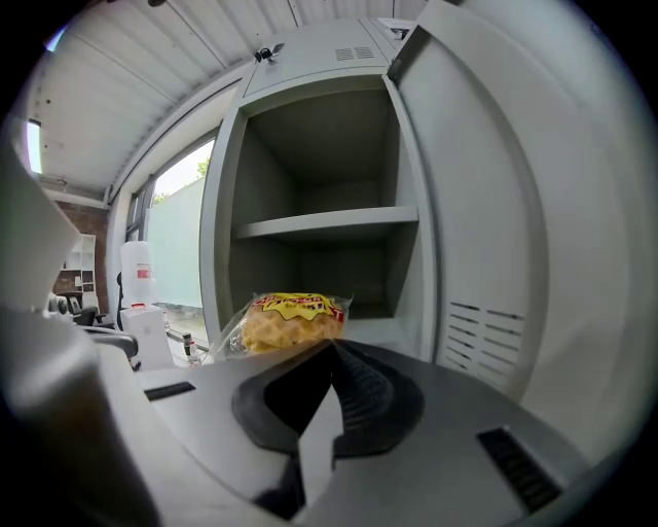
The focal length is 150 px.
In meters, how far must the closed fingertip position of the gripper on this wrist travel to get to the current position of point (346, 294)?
0.447

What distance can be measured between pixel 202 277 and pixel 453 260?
291mm

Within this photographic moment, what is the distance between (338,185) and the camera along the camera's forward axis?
0.545m

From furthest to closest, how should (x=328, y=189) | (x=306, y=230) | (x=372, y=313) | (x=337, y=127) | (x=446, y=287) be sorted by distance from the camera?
1. (x=328, y=189)
2. (x=372, y=313)
3. (x=337, y=127)
4. (x=306, y=230)
5. (x=446, y=287)

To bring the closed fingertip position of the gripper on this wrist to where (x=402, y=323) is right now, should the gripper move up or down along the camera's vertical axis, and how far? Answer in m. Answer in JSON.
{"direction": "down", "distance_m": 0.061}

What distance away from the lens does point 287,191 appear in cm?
42.7

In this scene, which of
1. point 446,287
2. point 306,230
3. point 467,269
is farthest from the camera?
point 306,230

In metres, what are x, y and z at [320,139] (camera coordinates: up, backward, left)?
(0.293, -0.301, 0.028)

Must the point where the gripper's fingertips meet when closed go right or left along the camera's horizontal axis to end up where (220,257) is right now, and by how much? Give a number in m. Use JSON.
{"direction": "left", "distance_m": 0.140}

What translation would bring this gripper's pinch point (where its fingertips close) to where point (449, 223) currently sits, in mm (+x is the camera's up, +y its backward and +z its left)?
(91, -10, -112)

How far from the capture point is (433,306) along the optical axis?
0.128 metres

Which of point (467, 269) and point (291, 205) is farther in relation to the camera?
point (291, 205)

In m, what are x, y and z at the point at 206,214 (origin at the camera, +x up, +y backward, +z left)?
(0.071, -0.175, 0.175)

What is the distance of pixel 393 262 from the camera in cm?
35.6

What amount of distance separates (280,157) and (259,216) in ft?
0.693

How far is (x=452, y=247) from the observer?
0.116 m

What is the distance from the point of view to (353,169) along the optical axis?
449mm

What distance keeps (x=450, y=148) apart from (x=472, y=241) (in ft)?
0.281

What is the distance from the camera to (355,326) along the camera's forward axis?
33.9 centimetres

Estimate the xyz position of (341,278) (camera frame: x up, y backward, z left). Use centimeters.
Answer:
(-4.5, -54.6, -3.4)

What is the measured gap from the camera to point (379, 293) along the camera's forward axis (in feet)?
1.728

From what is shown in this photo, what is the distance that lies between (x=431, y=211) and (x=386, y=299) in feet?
1.237

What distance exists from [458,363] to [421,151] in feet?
0.700

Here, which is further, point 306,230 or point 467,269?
point 306,230

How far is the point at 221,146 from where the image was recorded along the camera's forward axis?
0.174 metres

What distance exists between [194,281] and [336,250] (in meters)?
1.413

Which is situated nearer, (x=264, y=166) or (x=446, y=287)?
(x=446, y=287)
